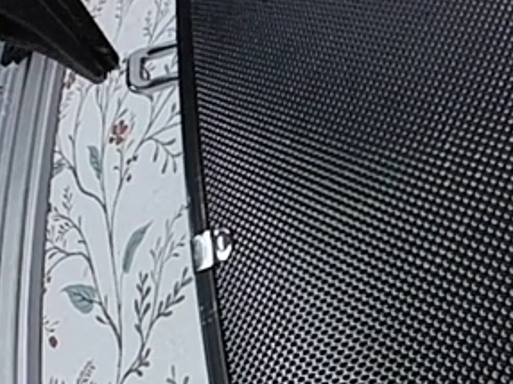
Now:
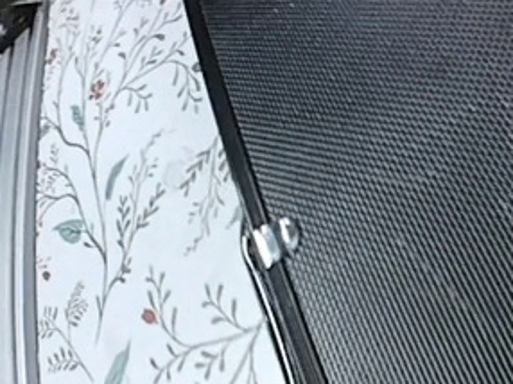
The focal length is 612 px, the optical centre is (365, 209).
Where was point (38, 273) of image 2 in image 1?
[44, 336]
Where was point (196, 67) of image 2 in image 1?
hidden
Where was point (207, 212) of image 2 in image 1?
hidden
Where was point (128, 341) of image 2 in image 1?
out of view
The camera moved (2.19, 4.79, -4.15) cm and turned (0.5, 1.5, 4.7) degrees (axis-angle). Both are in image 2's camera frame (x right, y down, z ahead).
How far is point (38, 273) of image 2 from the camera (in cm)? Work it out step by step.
Same point in image 1: (44, 336)
Lens distortion: too large to triangulate
Depth by eye ≈ 33.8 cm
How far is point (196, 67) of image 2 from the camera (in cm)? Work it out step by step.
Same point in image 1: hidden, so can't triangulate
Depth by eye ≈ 31.4 cm
